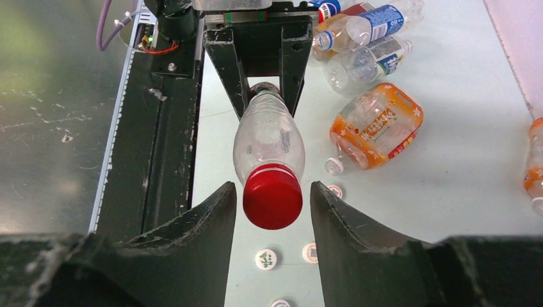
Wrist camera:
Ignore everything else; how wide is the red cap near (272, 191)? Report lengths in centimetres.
My estimate is 2.8 centimetres.
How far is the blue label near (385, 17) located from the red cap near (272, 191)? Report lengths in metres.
Close to 0.467 metres.
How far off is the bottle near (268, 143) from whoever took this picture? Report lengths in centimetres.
15.6 centimetres from the camera.
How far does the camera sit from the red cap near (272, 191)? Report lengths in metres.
The red cap near (272, 191) sits about 0.132 metres away.
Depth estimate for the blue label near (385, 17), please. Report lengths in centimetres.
Looks like 47.3 centimetres.
